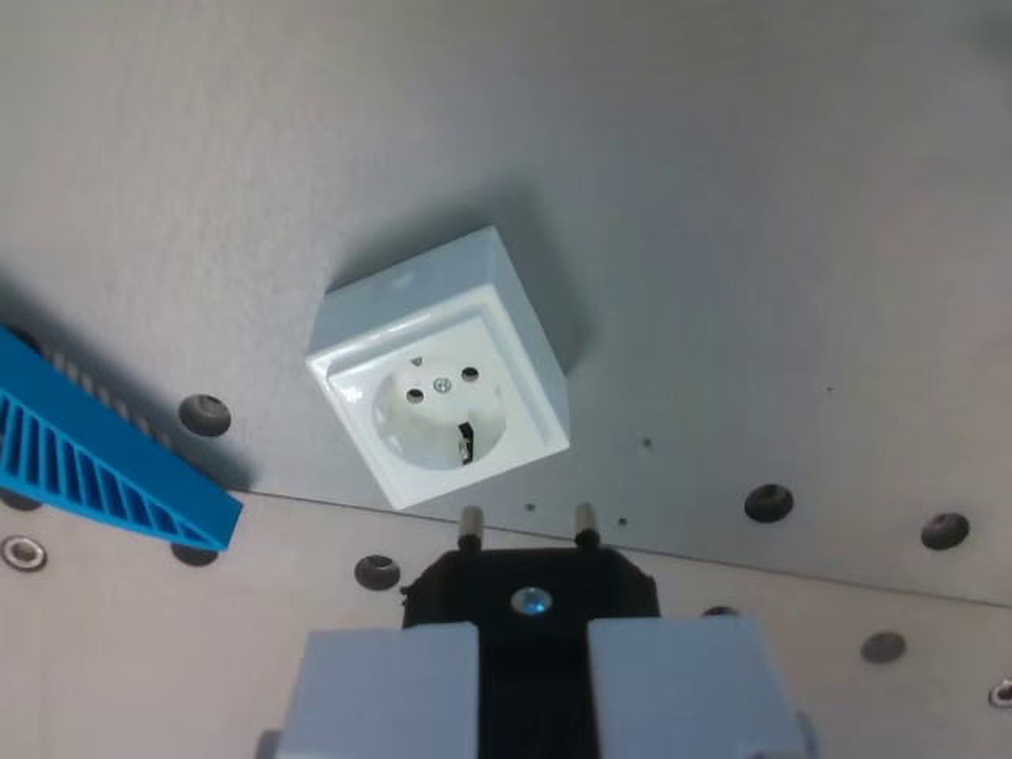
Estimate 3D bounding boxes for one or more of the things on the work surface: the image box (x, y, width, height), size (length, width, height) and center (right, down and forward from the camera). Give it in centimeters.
1. white power socket: [307, 228, 262, 281], [6.2, 6.1, 5.2], [-1.9, -0.6, 30.3] cm

